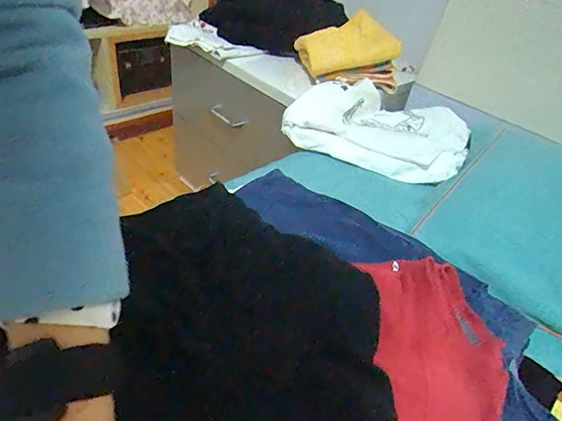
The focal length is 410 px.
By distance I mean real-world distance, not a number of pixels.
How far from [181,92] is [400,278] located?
3.026 ft

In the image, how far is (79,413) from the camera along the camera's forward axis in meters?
0.178

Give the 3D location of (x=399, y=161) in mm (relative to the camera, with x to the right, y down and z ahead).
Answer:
(197, -82, 671)

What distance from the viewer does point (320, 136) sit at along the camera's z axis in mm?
697

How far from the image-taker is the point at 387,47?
2.882 feet

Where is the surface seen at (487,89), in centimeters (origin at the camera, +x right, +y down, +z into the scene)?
(38.5, -22.5, 75.4)

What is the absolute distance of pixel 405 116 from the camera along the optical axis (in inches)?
32.24

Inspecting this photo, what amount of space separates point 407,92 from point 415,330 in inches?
27.01

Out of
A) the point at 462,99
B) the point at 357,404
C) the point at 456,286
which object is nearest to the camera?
the point at 357,404

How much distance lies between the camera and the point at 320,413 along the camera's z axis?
259 mm

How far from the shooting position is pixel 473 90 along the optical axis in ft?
2.639

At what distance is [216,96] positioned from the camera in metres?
1.001

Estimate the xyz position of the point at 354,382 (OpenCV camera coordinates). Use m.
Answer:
(0.048, 0.113, 0.266)

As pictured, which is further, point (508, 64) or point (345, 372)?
point (508, 64)

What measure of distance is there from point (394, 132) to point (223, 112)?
442mm

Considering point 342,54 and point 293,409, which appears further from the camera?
point 342,54

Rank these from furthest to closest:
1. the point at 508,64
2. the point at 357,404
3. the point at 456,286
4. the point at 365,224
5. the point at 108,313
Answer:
the point at 508,64, the point at 365,224, the point at 456,286, the point at 357,404, the point at 108,313

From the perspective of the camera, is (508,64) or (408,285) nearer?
(408,285)

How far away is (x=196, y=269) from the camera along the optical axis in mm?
329

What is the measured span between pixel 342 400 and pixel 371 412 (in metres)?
0.019

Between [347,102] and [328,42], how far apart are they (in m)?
0.187

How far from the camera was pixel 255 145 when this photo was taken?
968 millimetres

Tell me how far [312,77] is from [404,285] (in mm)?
624
